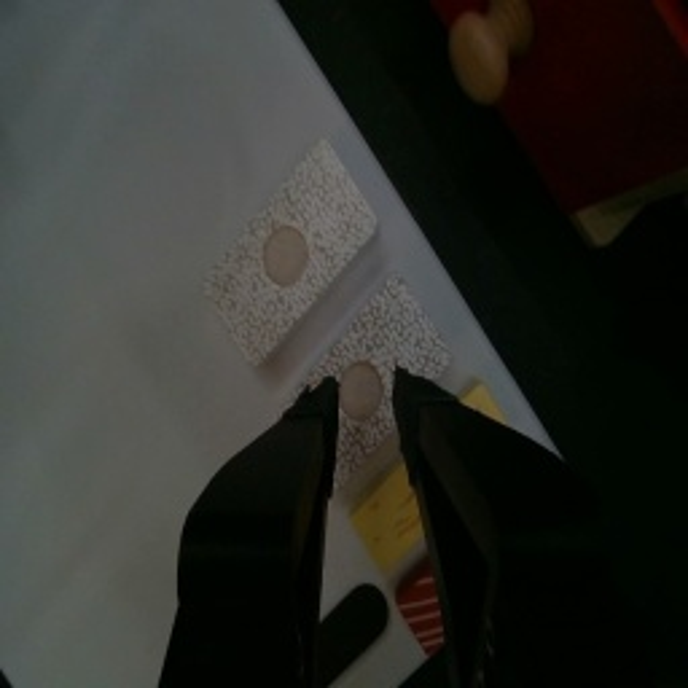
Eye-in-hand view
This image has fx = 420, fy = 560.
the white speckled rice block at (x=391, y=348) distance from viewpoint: 0.192 metres
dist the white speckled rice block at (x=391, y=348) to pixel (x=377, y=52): 0.103 metres
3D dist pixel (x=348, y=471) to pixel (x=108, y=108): 0.171 metres
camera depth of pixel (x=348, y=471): 0.196 metres
